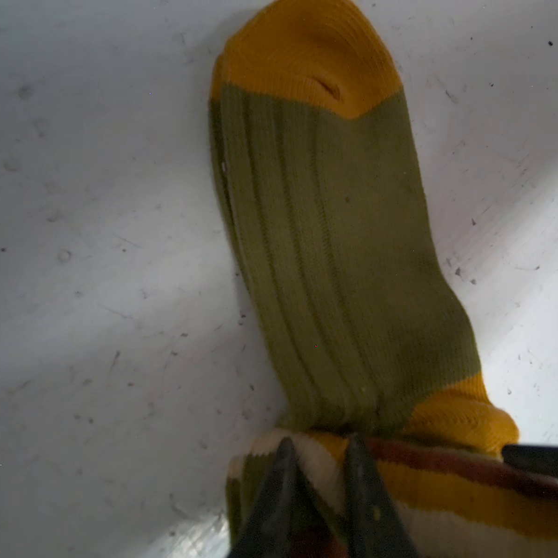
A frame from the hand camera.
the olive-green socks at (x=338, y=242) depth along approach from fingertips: 4.7 centimetres
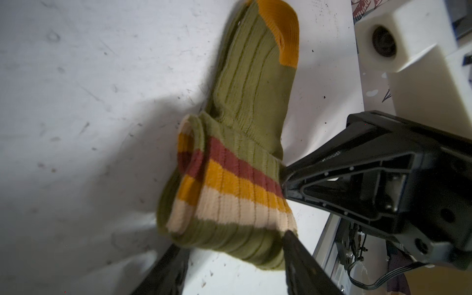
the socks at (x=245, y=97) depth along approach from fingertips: 5.7 centimetres
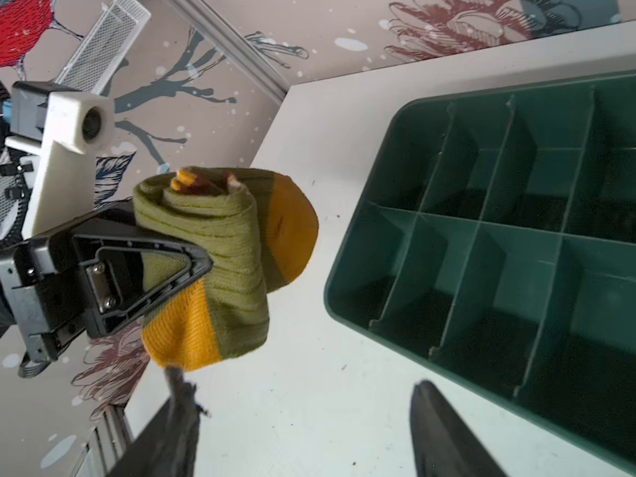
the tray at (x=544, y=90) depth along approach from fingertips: 25.1 centimetres
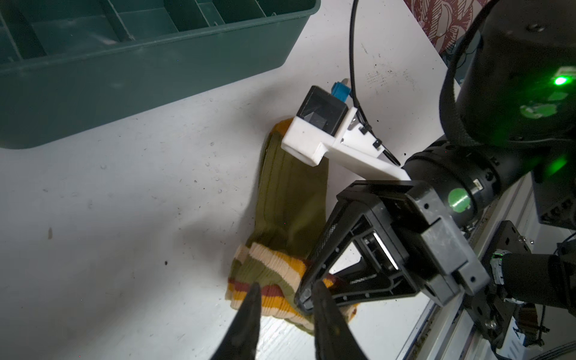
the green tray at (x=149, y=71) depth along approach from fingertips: 11.1 centimetres
